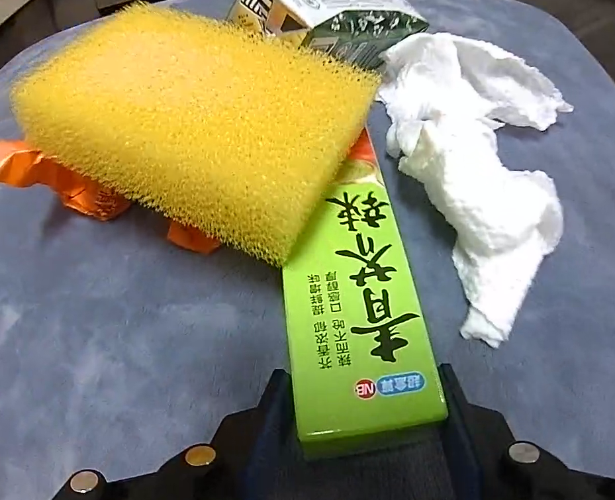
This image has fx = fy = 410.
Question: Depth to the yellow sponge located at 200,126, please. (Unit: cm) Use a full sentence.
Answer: Looking through the camera, the yellow sponge located at 200,126 is about 11.7 centimetres away.

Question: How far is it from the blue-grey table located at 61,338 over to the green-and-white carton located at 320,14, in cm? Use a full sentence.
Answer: The real-world distance between the blue-grey table located at 61,338 and the green-and-white carton located at 320,14 is approximately 17.6 centimetres.

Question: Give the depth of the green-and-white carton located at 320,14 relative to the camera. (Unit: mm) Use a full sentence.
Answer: Measured from the camera, the green-and-white carton located at 320,14 is 151 millimetres away.

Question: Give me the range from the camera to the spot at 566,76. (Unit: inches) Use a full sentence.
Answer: The range from the camera to the spot at 566,76 is 9.8 inches.

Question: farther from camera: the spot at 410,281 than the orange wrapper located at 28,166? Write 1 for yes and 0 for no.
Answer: 0

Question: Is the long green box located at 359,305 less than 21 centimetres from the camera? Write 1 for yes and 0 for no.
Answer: 1

